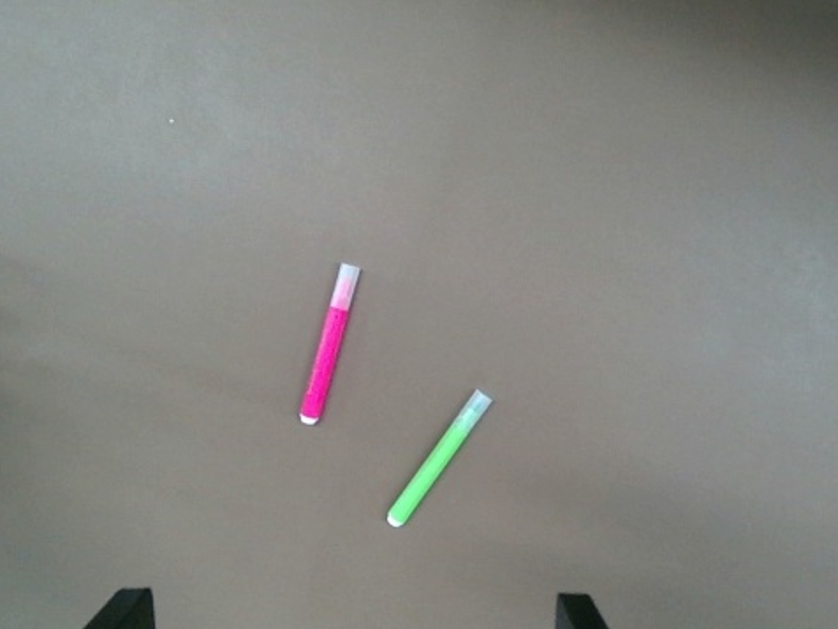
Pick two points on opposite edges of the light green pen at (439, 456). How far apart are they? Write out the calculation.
Real span ≈ 13.1 cm
Opposite edges: (392, 523), (484, 394)
Span in pixels = sqrt((484 - 392)^2 + (523 - 394)^2) = 158 px
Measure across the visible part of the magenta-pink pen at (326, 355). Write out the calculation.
Real span ≈ 13.4 cm
Opposite edges: (308, 424), (351, 264)
Span in pixels = sqrt((351 - 308)^2 + (424 - 264)^2) = 166 px
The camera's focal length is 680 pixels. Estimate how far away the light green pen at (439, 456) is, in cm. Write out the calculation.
Distance = focal length * real span / span in pixels = 680 * 13.1 / 158 = 56.4 cm
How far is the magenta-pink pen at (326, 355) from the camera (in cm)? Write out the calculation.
Distance = focal length * real span / span in pixels = 680 * 13.4 / 166 = 54.9 cm
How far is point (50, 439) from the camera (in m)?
0.576
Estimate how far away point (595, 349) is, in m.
0.547
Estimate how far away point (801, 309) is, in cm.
53.6
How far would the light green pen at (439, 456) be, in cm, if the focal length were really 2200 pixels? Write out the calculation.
Distance = focal length * real span / span in pixels = 2200 * 13.1 / 158 = 182.4 cm
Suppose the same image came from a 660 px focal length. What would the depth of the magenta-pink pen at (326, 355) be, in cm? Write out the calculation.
Distance = focal length * real span / span in pixels = 660 * 13.4 / 166 = 53.3 cm
